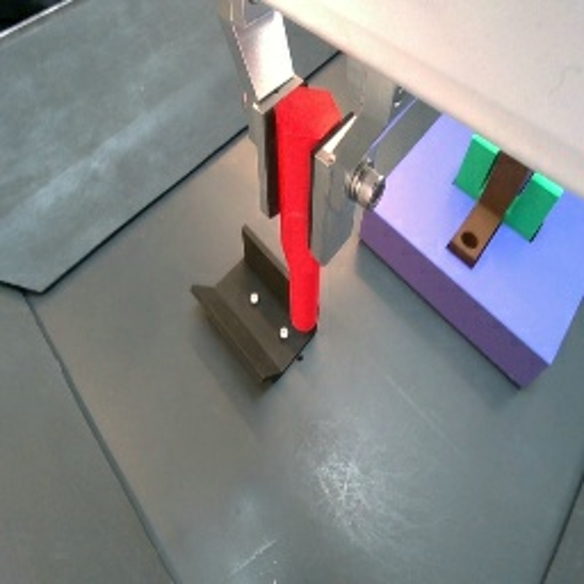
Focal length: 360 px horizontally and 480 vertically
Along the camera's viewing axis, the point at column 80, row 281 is 44.8 centimetres out.
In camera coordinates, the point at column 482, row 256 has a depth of 39.6 centimetres.
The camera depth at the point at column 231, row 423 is 37.4 centimetres.
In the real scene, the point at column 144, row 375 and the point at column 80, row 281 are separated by 13.9 centimetres, point to point.
